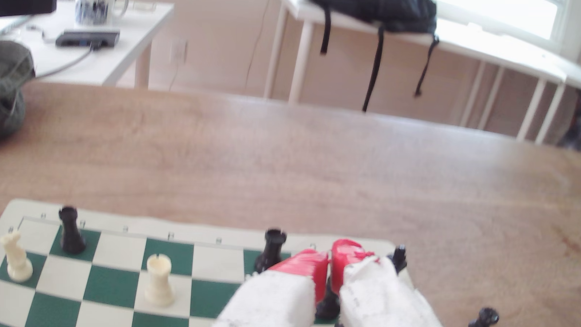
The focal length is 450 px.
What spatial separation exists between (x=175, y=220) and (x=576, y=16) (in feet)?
7.947

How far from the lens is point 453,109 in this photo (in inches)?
85.44

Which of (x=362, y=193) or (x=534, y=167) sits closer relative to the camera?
(x=362, y=193)

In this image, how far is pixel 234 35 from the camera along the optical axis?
185.0 centimetres

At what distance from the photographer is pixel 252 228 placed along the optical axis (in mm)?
358

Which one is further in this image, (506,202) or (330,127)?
(330,127)

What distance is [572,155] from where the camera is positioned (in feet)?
2.249

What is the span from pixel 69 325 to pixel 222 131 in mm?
296

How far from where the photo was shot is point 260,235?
1.162 feet

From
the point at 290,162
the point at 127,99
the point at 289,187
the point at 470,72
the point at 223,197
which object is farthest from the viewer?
the point at 470,72

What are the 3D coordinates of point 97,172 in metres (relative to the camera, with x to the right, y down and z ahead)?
(-0.176, 0.008, 0.376)

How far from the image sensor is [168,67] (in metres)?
1.899

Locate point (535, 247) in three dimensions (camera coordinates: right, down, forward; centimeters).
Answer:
(26.3, 9.0, 40.8)

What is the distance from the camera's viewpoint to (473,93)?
212.8 centimetres

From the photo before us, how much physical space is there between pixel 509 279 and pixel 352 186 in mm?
185

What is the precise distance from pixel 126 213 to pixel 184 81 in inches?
66.39

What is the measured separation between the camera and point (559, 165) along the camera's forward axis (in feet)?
2.052

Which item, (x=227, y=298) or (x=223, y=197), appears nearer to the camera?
(x=227, y=298)

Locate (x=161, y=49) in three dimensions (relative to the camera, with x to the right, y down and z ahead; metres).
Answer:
(-0.564, -0.502, 1.851)

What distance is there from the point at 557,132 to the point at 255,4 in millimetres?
1864

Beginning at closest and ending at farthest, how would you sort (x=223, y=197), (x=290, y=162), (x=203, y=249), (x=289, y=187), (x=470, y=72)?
(x=203, y=249) → (x=223, y=197) → (x=289, y=187) → (x=290, y=162) → (x=470, y=72)

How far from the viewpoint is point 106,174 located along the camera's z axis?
14.85 inches

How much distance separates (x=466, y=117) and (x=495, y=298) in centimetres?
204.8
